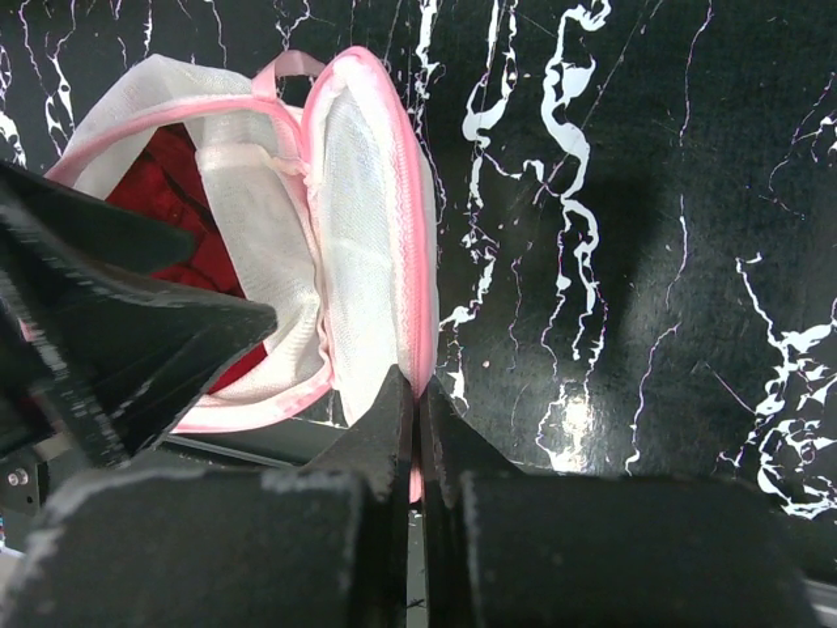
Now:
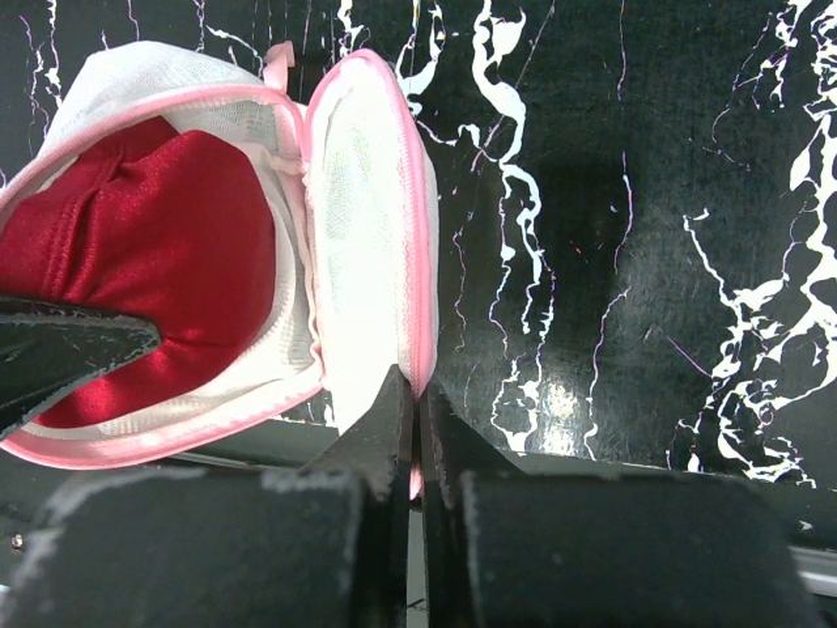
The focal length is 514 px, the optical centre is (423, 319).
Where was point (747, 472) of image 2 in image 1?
[785, 508]
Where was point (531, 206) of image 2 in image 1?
[589, 240]
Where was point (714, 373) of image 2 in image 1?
[758, 410]
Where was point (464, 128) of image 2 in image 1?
[530, 163]
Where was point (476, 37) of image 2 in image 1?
[547, 79]
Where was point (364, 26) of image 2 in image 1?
[440, 63]
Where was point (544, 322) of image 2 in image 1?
[594, 350]
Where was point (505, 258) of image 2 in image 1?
[560, 287]
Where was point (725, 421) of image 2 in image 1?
[766, 457]
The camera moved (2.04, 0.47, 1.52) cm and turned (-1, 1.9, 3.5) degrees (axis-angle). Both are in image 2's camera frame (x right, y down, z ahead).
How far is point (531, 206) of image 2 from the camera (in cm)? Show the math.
Same point in image 1: (589, 240)
Lens distortion: small
Corrected for the turn = (589, 240) rotated by (1, -1.9, -3.5) degrees = (565, 222)
Parallax in x = 565 - 531 = 34 px
Pixels from centre = 565 - 423 = 142 px
Depth = (focal length × move right - pixels from centre × move ahead) / parallax = (514 × 2.04 - 142 × 1.52) / 34 = (1048.56 - 215.84) / 34 = 832.72 / 34 = 24.5 cm
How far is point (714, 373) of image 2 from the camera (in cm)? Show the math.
Same point in image 1: (758, 410)
Lens distortion: small
Corrected for the turn = (758, 410) rotated by (1, -1.9, -3.5) degrees = (738, 379)
Parallax in x = 738 - 714 = 24 px
Pixels from centre = 738 - 423 = 315 px
Depth = (focal length × move right - pixels from centre × move ahead) / parallax = (514 × 2.04 - 315 × 1.52) / 24 = (1048.56 - 478.8) / 24 = 569.76 / 24 = 23.7 cm
